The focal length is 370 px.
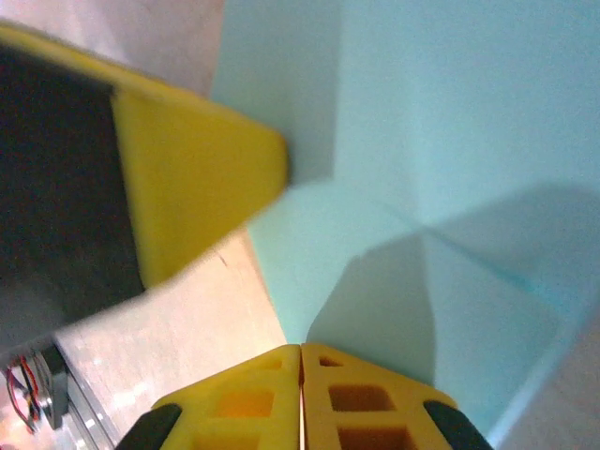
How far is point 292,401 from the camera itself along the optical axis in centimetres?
6.5

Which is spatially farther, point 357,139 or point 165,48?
point 165,48

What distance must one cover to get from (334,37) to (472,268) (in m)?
0.052

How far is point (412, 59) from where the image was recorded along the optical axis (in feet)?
0.212

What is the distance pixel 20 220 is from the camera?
0.053 m

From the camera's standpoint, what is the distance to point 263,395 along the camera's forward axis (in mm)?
71

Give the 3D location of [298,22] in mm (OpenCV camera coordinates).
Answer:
(1, -44, 79)

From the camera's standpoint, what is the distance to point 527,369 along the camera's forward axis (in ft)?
0.199

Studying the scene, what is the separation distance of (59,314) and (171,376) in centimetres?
10.2

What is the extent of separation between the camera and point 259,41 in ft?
0.287

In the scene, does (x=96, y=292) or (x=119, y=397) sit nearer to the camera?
(x=96, y=292)

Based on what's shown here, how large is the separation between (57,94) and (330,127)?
49 millimetres

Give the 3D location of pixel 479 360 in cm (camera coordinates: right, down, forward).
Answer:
(3.3, 2.4, 6.6)

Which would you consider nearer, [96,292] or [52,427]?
[96,292]

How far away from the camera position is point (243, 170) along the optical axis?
0.071m

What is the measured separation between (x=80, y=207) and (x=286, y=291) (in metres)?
0.055

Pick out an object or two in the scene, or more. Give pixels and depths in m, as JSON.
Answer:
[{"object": "paper", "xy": [450, 141], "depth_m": 0.063}]

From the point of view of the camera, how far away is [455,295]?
0.067 meters
